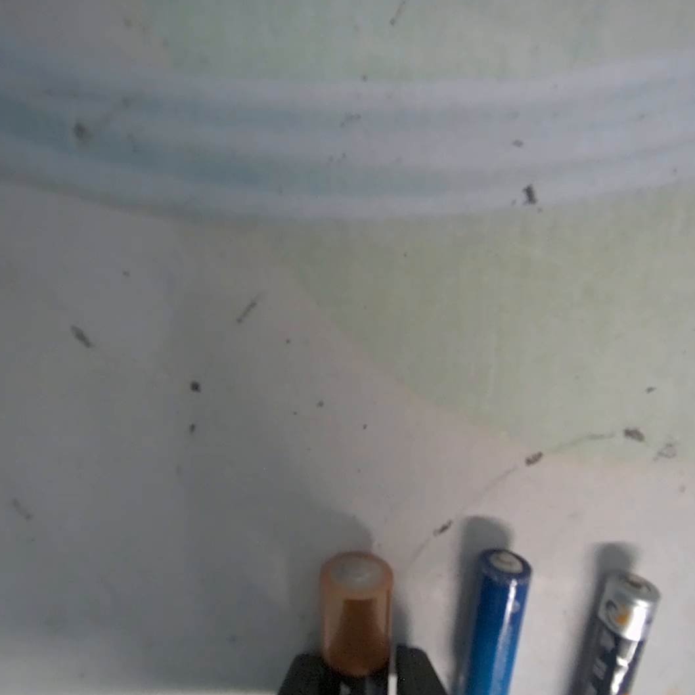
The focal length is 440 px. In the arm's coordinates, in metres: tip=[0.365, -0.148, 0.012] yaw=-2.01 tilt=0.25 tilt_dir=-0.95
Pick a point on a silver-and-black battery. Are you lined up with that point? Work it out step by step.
Silver-and-black battery: pixel (613, 666)
Going straight down, the gripper lands at: (361, 649)
Offset right in the image: about 0.053 m
Offset up in the image: about -0.003 m
Image right, in the arm's axes = (cos(yaw), sin(yaw)) = (cos(-2.01), sin(-2.01)) = (-0.425, -0.905)
Image up, in the arm's axes = (-sin(yaw), cos(yaw)) = (0.905, -0.425)
Move = offset right * image right + offset up * image up = 0.053 * (-0.425, -0.905) + (-0.003) * (0.905, -0.425) = (-0.025, -0.047) m
New position = tip + move = (0.365, -0.148) + (-0.025, -0.047) = (0.340, -0.195) m
Length of the move = sqrt((-0.025)^2 + (-0.047)^2) = 0.053 m
Lined up (within 0.02 m)? 0.053 >= 0.02, so no
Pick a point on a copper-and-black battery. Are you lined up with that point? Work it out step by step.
Copper-and-black battery: pixel (355, 619)
Going straight down, the gripper lands at: (361, 649)
Offset right in the image: about -0.002 m
Offset up in the image: about 0.016 m
Image right, in the arm's axes = (cos(yaw), sin(yaw)) = (cos(-2.01), sin(-2.01)) = (-0.425, -0.905)
Image up, in the arm's axes = (-sin(yaw), cos(yaw)) = (0.905, -0.425)
Move = offset right * image right + offset up * image up = -0.002 * (-0.425, -0.905) + 0.016 * (0.905, -0.425) = (0.015, -0.005) m
New position = tip + move = (0.365, -0.148) + (0.015, -0.005) = (0.380, -0.153) m
Length of the move = sqrt(0.015^2 + (-0.005)^2) = 0.016 m
Lined up (within 0.02 m)? 0.016 < 0.02, so yes
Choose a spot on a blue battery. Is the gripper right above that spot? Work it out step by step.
Blue battery: pixel (493, 653)
Going straight down, the gripper lands at: (361, 649)
Offset right in the image: about 0.026 m
Offset up in the image: about 0.004 m
Image right, in the arm's axes = (cos(yaw), sin(yaw)) = (cos(-2.01), sin(-2.01)) = (-0.425, -0.905)
Image up, in the arm's axes = (-sin(yaw), cos(yaw)) = (0.905, -0.425)
Move = offset right * image right + offset up * image up = 0.026 * (-0.425, -0.905) + 0.004 * (0.905, -0.425) = (-0.007, -0.025) m
New position = tip + move = (0.365, -0.148) + (-0.007, -0.025) = (0.358, -0.173) m
Length of the move = sqrt((-0.007)^2 + (-0.025)^2) = 0.026 m
Lined up (within 0.02 m)? 0.026 >= 0.02, so no
